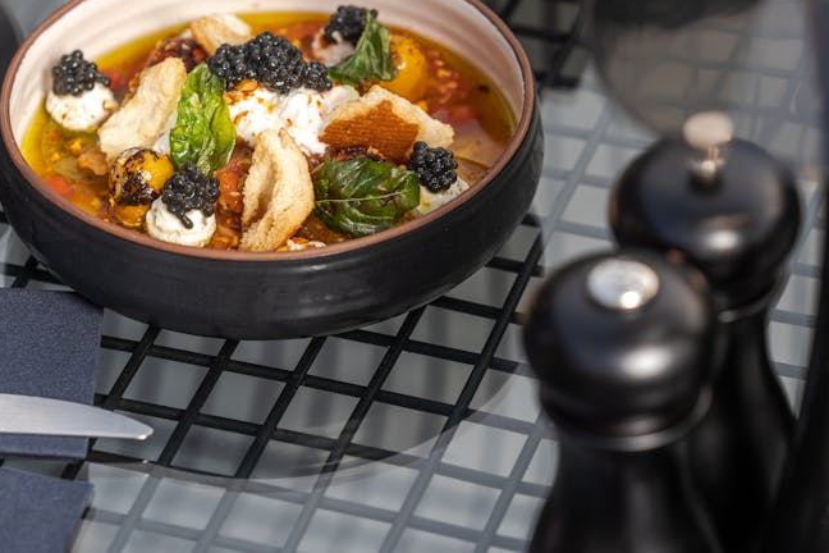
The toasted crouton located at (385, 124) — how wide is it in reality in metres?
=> Around 0.025 metres, I'd say.
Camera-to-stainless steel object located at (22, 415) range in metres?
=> It's roughly 0.998 metres from the lens.
